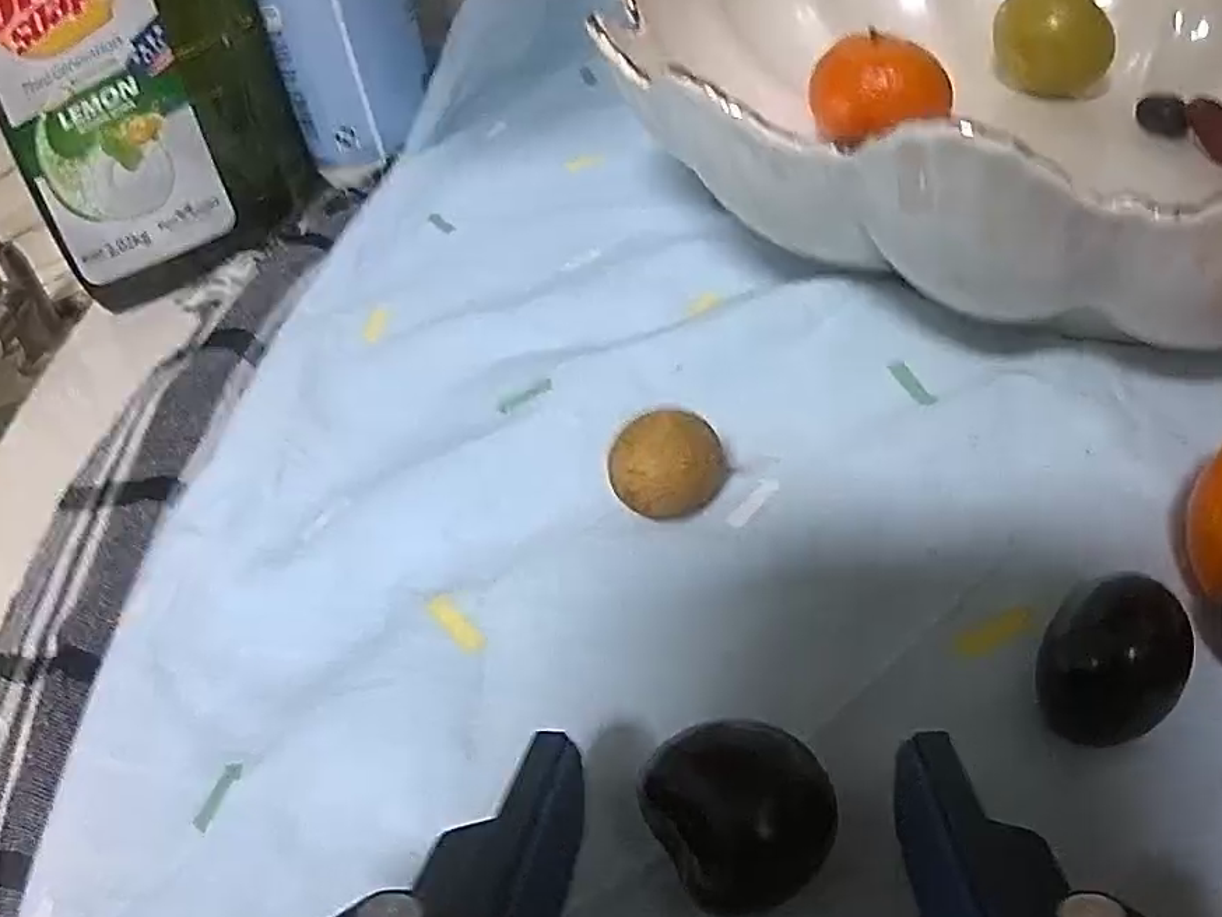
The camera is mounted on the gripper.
1. Of the tan fruit at [666, 460] or the blue pump bottle at [330, 3], which one would someone be wrong to call the one on the right in this photo?
The blue pump bottle
2. From the camera's view, the tan fruit at [666, 460] is not on which side of the green dish soap bottle at [97, 31]: left or right?
Left
